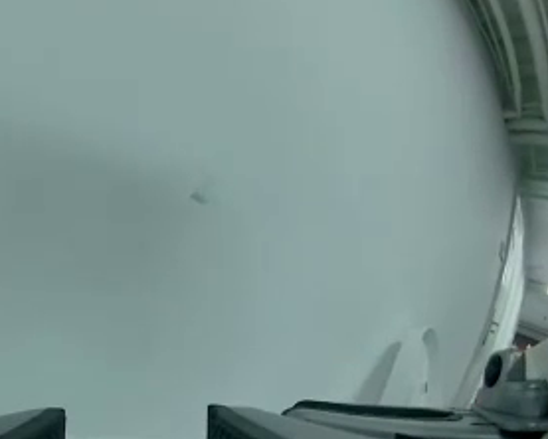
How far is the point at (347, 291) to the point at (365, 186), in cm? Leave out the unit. 23.4
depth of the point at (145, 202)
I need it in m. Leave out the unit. 0.365
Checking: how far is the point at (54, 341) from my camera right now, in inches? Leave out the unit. 11.1
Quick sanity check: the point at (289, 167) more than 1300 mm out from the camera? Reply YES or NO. NO
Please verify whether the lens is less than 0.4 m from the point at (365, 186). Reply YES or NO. NO
